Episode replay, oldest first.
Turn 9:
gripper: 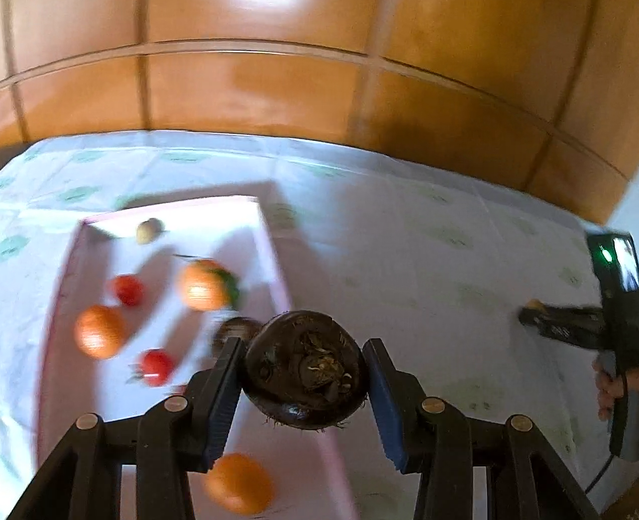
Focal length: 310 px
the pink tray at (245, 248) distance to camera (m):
0.289
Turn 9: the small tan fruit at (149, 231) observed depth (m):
0.264
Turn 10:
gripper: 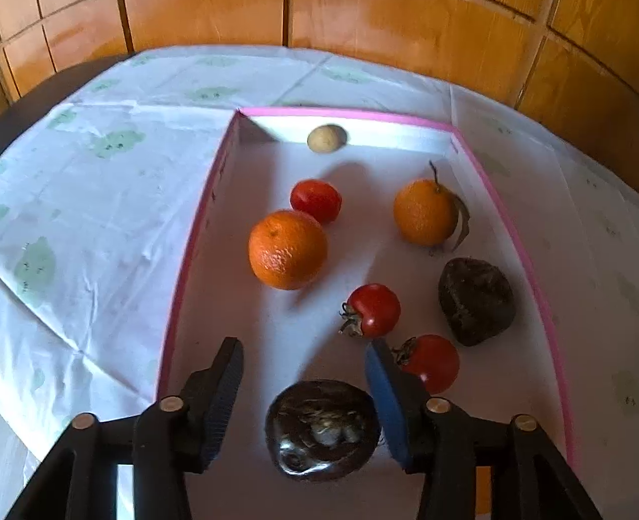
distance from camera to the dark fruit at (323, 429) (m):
0.102
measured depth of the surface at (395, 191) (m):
0.216
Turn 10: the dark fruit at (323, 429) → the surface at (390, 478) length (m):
0.049
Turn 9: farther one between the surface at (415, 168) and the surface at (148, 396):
surface at (415, 168)
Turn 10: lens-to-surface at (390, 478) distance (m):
0.111
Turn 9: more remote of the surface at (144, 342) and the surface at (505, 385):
surface at (505, 385)
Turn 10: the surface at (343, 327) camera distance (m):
0.134
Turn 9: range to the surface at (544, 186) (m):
0.533
